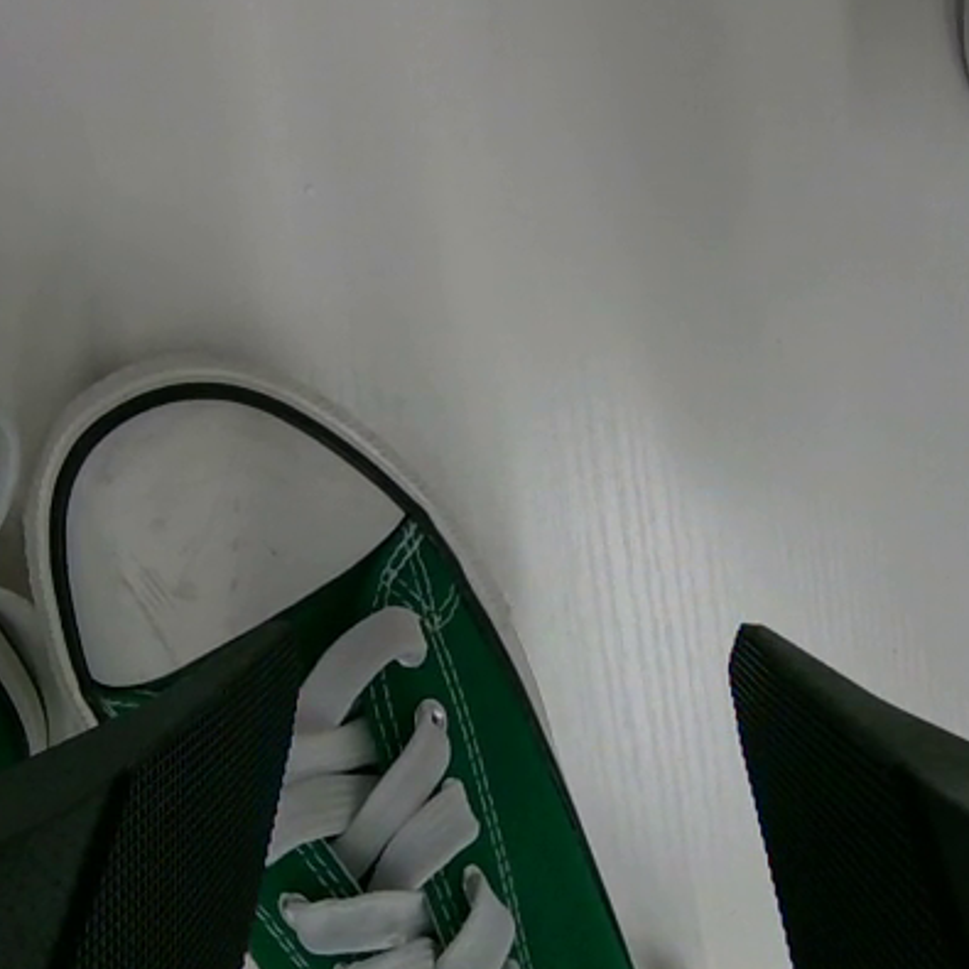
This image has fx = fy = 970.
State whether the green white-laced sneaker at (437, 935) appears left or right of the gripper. left
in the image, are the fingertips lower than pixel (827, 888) no
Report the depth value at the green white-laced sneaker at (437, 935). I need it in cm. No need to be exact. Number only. 19
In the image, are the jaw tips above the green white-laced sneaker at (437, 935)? yes
